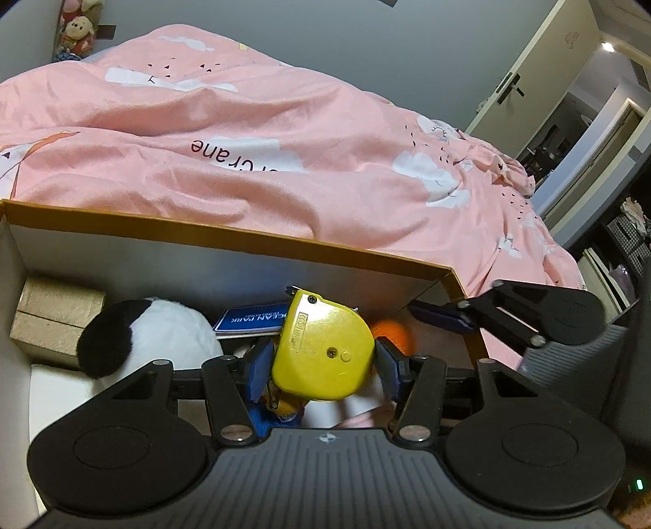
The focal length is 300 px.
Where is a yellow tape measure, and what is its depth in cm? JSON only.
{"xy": [325, 349], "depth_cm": 13.8}
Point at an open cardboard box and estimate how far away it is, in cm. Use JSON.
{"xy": [228, 238], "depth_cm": 14.0}
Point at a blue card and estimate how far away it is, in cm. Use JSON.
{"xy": [252, 320], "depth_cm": 17.6}
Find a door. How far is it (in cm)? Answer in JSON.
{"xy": [525, 81], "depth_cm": 133.2}
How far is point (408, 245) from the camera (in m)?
0.380
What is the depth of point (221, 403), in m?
0.072
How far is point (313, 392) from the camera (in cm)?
13.0
